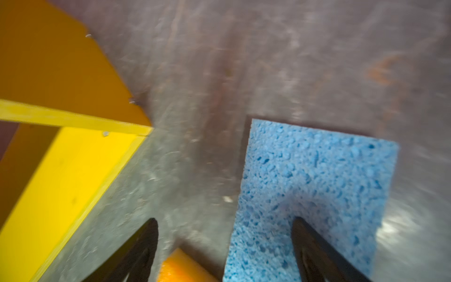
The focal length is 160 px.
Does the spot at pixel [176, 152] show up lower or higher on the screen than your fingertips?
higher
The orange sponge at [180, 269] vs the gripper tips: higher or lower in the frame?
lower
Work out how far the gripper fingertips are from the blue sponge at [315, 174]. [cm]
about 6.7 centimeters
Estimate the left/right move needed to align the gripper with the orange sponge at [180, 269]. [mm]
30 millimeters to the left
